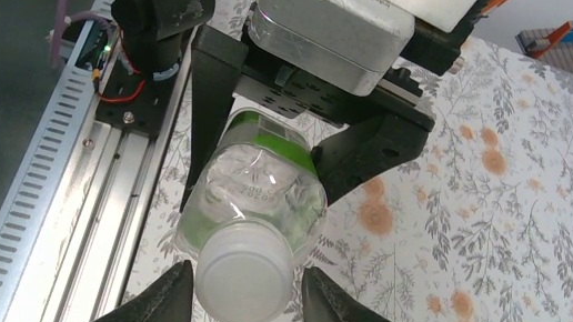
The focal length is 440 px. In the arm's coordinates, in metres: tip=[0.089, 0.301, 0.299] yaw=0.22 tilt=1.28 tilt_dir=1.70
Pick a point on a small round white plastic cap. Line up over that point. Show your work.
Small round white plastic cap: at (244, 279)
Going straight down, the gripper lands at: (246, 275)
Error right in the image ≈ -0.003 m
Error up in the image ≈ -0.002 m
Image right, in the arm's axes = (cos(yaw), sin(yaw)) = (cos(0.22), sin(0.22)) = (0.976, 0.218)
Image up, in the arm's axes = (-sin(yaw), cos(yaw)) = (-0.218, 0.976)
Move = error right × image right + error up × image up = -0.003 × (0.976, 0.218) + (-0.002) × (-0.218, 0.976) = (-0.002, -0.003) m
New position = tip + move = (0.089, 0.301) + (-0.002, -0.003) = (0.087, 0.298) m
Distance to move = √((-0.002)² + (-0.003)²) = 0.004 m
Lined up already (within 0.02 m)? 0.004 < 0.02, so yes
